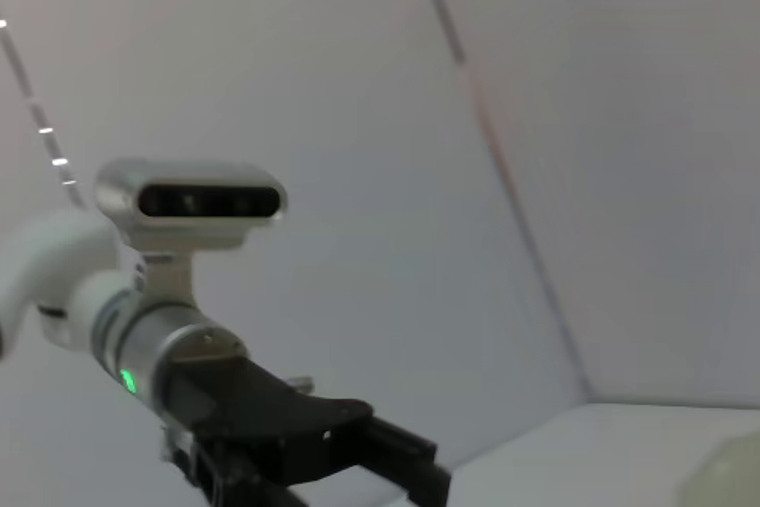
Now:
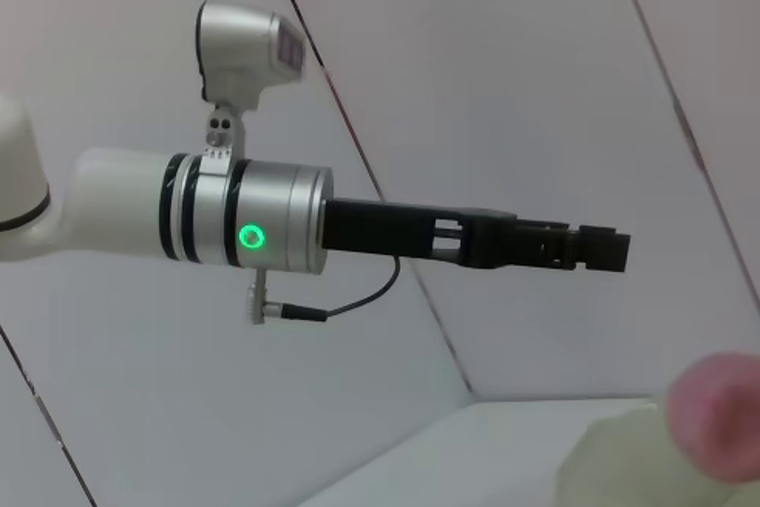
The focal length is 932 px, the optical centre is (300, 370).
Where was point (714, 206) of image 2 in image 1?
out of view
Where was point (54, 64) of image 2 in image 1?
[185, 56]
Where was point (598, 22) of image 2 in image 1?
[742, 23]
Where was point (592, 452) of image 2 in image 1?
[713, 470]
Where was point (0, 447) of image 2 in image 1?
[121, 425]
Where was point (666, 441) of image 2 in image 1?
out of view
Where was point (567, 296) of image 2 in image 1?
[694, 301]
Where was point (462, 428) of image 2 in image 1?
[575, 429]
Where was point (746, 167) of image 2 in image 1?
out of view
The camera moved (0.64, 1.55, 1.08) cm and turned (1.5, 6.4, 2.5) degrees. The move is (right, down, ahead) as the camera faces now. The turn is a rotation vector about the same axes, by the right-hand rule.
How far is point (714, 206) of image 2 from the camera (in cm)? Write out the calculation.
In image 1: out of view, so can't triangulate
Estimated depth: about 62.2 cm
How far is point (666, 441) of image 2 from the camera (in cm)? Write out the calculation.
In image 1: out of view, so can't triangulate
Estimated depth: about 55.8 cm
